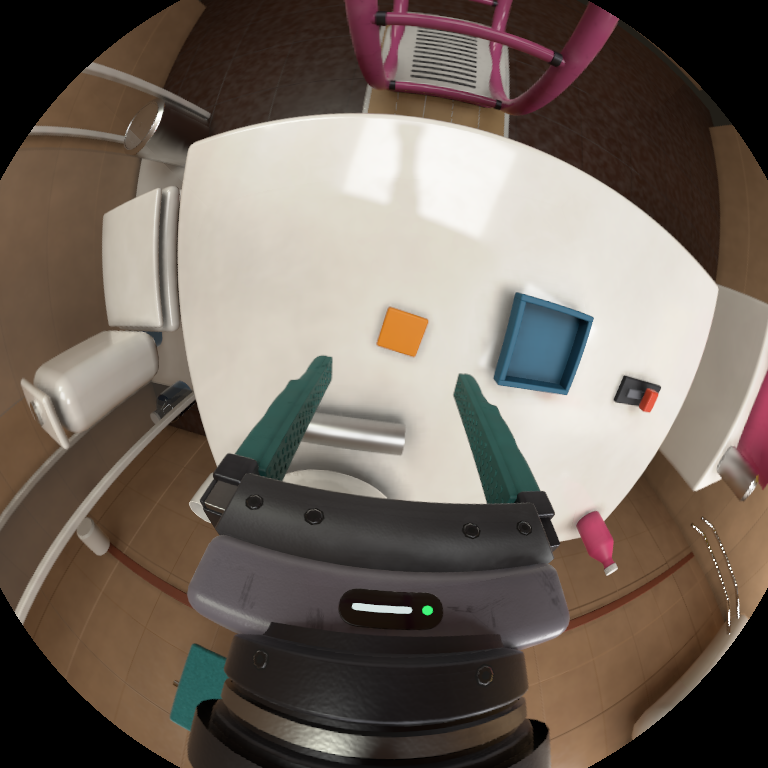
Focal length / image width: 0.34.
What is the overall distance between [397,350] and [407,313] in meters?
0.05

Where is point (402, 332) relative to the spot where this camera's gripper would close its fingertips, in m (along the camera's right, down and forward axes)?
(0.015, -0.055, 0.132)

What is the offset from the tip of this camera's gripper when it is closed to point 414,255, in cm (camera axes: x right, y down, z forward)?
(2.7, -13.8, 9.8)

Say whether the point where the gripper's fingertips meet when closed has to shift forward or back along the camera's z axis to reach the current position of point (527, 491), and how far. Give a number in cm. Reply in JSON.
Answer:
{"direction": "back", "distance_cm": 9.2}

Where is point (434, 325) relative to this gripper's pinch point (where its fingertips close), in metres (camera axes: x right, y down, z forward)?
(0.053, -0.064, 0.134)

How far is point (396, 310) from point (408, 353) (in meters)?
0.05

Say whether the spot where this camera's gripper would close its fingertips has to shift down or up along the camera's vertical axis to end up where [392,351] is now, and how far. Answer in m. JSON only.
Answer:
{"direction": "up", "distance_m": 0.035}

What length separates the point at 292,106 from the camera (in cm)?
60.8

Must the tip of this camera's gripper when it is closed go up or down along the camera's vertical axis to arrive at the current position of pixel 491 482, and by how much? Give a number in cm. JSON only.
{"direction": "down", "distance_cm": 4.4}

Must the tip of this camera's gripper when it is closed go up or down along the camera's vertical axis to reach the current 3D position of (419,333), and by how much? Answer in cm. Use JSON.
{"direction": "up", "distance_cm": 5.4}

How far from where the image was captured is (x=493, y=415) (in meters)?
0.12

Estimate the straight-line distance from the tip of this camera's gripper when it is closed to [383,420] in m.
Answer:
0.21

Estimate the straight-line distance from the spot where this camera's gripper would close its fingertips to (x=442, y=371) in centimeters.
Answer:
17.4

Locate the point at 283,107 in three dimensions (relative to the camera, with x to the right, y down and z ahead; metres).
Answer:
(-0.431, -1.186, 0.606)

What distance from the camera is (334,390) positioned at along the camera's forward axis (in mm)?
349

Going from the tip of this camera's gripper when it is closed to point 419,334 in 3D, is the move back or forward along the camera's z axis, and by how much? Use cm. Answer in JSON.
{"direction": "forward", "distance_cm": 13.2}

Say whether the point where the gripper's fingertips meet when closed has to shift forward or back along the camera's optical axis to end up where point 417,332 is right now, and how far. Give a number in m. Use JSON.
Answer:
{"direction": "forward", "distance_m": 0.131}

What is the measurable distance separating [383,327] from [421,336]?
4.6 cm

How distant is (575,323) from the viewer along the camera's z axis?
0.27 meters

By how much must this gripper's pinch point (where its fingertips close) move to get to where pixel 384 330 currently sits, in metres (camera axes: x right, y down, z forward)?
(-0.006, -0.057, 0.132)
